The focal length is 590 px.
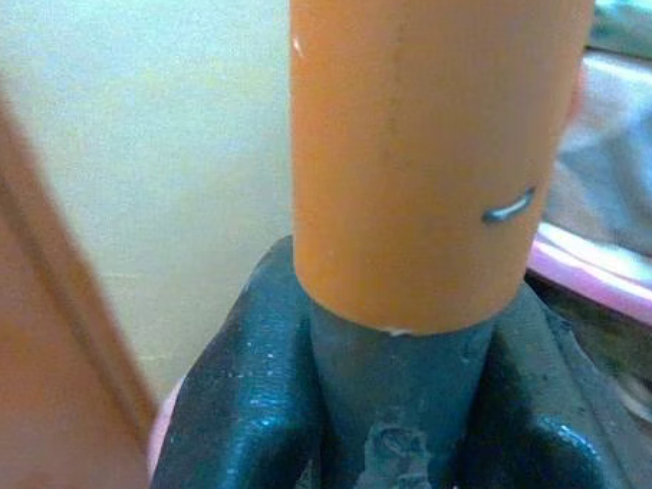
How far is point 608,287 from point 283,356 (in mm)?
649

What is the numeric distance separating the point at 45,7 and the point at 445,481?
52.7 cm

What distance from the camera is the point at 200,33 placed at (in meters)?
0.60

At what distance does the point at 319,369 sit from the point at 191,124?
611 millimetres

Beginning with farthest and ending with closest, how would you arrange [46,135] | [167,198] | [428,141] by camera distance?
1. [167,198]
2. [46,135]
3. [428,141]

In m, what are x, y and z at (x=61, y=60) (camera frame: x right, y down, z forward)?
(-0.233, -0.162, 0.509)

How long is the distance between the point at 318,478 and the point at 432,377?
1.9cm

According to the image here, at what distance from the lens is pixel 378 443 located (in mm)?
68

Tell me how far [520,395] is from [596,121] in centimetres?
60.7

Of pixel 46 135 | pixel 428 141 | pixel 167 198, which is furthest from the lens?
pixel 167 198

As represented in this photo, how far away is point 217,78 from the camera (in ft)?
2.09

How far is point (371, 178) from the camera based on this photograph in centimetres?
5.4

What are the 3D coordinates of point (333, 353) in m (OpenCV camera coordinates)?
(0.001, 0.012, 0.063)

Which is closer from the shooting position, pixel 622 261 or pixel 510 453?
pixel 510 453

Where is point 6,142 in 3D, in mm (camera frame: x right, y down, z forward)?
(-281, -90, 510)

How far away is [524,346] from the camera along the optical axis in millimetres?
67

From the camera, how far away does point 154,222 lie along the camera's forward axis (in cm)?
66.4

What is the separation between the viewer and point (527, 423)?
0.06m

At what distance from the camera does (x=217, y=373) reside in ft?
0.21

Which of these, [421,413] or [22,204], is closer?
[421,413]

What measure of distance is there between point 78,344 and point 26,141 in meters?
0.25

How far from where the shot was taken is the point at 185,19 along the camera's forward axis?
57.9 cm
